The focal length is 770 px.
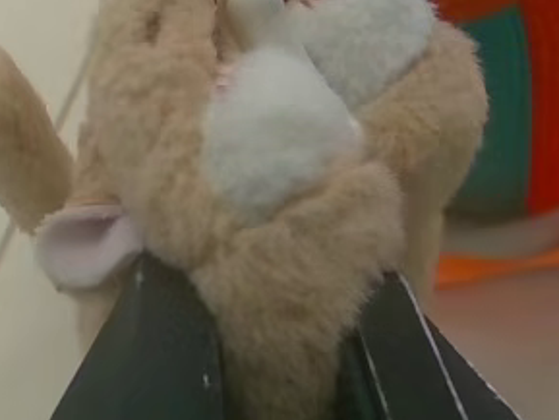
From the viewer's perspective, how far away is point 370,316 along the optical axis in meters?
0.073

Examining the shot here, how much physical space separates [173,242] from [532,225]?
0.552ft

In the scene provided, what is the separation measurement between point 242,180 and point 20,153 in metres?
0.058

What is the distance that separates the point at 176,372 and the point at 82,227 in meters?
0.030

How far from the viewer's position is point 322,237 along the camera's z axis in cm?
7.5

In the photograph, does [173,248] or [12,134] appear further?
[12,134]

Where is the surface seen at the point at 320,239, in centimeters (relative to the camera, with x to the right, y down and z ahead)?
(0.4, 0.3, 7.5)

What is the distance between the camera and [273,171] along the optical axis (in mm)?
78

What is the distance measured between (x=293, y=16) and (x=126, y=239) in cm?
3.5

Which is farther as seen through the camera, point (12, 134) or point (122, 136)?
point (12, 134)

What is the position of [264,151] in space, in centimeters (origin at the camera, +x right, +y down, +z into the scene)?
(-0.2, -0.6, 7.9)

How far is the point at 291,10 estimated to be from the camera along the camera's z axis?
96 mm

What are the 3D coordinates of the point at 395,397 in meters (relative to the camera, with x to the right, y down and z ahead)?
(0.009, 0.016, 0.066)

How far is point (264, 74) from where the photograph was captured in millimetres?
86

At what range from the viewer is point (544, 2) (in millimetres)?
164

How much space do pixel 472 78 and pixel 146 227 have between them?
0.045 meters

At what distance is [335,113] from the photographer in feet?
0.280

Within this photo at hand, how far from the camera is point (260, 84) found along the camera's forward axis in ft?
0.276

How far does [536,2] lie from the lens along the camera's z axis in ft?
0.536

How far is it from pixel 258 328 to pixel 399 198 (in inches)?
0.87
